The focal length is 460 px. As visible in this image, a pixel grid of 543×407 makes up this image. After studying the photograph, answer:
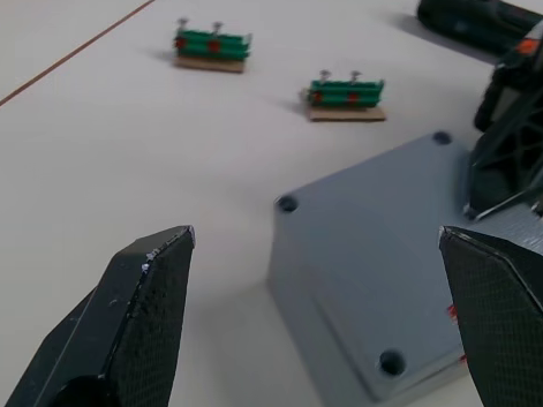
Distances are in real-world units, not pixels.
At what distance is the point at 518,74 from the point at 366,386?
13.7cm

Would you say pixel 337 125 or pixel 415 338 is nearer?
pixel 415 338

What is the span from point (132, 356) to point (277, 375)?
4.72 inches

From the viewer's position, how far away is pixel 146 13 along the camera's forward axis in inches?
12.78

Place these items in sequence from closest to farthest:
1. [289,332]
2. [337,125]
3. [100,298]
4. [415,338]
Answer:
[100,298] < [415,338] < [289,332] < [337,125]

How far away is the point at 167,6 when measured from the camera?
33.5cm

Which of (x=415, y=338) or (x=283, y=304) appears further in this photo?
(x=283, y=304)

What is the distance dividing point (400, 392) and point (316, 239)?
0.174 ft

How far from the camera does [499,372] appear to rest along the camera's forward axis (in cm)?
7.2

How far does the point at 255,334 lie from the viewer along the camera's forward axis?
18.1cm

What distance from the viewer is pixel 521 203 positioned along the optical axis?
6.06 inches

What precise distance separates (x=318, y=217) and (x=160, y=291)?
0.291ft

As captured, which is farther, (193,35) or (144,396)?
(193,35)

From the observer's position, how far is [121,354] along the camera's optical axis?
0.194 ft

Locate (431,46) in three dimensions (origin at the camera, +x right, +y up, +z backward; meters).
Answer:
(0.129, 0.126, -0.362)

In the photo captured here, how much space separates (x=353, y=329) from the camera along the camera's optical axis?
0.133 m

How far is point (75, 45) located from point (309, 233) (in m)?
0.222

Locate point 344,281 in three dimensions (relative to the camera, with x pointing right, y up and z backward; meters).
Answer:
(0.023, -0.025, -0.143)

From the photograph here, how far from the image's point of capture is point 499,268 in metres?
0.074

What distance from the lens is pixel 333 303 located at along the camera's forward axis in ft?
0.458

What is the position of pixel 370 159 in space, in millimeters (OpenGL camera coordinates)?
(37, 16, -169)

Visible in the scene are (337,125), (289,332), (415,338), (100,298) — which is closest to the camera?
(100,298)
